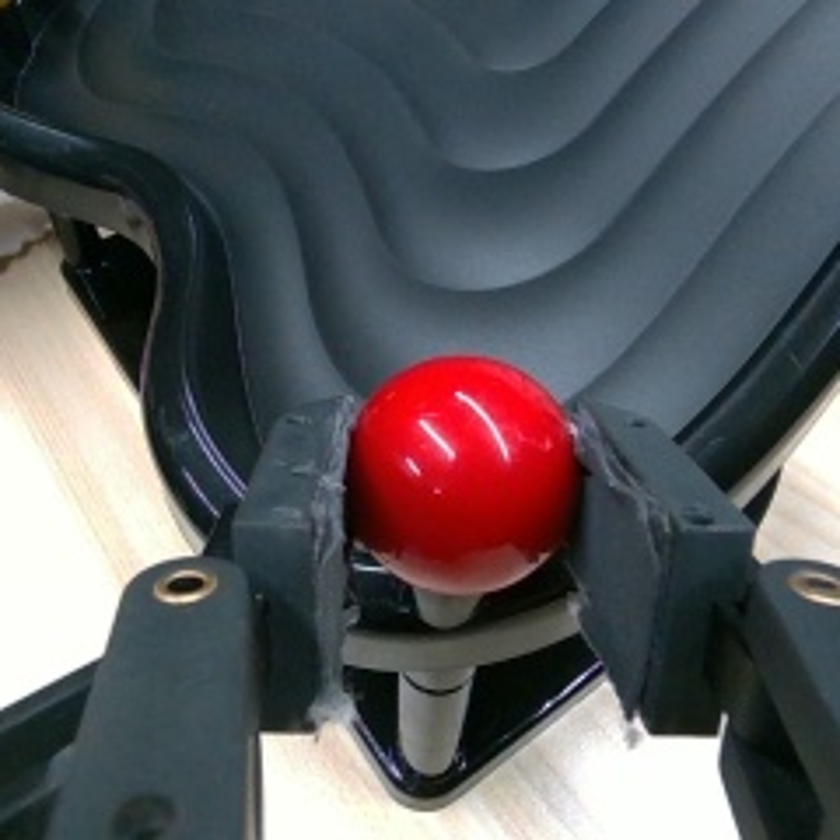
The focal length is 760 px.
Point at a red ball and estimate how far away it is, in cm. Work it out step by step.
Position in the image: (463, 474)
Opposite edges: (463, 358), (463, 593)
Apparent span = 593 - 358 = 235 px
Real span: about 3.0 cm
Depth = focal length * real span / apparent span = 760 * 3.0 / 235 = 9.7 cm
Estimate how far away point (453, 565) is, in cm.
9.2
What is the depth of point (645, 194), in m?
0.156
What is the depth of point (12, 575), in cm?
24.6
